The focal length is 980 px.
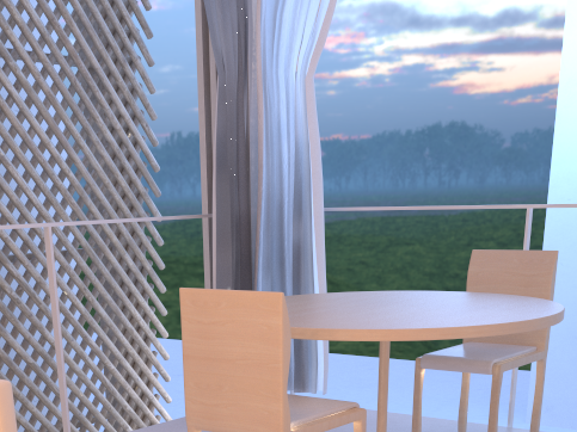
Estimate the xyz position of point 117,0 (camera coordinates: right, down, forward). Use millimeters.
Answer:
(-766, -874, 5084)

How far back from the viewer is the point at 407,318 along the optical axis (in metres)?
1.70

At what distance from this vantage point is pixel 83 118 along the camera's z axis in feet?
15.8

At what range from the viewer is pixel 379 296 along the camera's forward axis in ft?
6.77

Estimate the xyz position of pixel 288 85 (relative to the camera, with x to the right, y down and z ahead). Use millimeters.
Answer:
(-4, -277, 2646)

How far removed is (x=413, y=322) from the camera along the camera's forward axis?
1.64 meters

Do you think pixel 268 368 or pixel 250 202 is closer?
pixel 268 368

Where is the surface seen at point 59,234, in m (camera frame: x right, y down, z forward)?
(-1.01, 0.07, 4.65)

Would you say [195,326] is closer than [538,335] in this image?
Yes

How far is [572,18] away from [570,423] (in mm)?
3016

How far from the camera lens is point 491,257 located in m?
2.29

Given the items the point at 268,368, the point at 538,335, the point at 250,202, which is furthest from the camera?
the point at 250,202

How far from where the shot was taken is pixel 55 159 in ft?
15.4

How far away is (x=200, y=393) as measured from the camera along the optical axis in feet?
5.04

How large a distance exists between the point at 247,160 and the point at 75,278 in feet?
7.38

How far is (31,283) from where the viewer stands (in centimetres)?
589

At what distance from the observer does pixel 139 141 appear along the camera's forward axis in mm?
5184

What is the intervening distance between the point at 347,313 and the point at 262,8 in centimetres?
110

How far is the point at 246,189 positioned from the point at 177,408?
741 centimetres

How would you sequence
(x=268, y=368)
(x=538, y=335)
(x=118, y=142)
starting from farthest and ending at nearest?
(x=118, y=142) > (x=538, y=335) > (x=268, y=368)

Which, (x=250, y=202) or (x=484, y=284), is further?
(x=250, y=202)

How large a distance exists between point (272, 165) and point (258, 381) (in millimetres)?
1237

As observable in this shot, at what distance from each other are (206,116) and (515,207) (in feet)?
2.67
